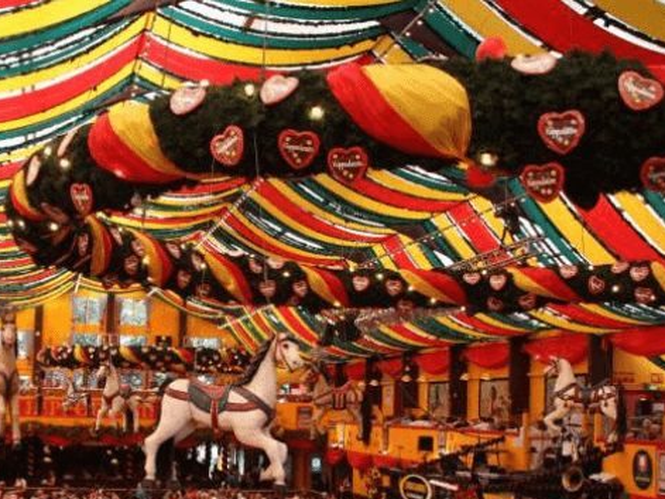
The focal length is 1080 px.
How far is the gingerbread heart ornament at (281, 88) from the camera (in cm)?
403.9
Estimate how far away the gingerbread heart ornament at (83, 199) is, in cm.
454.7
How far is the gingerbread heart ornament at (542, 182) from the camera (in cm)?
384.6
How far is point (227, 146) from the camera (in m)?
4.062
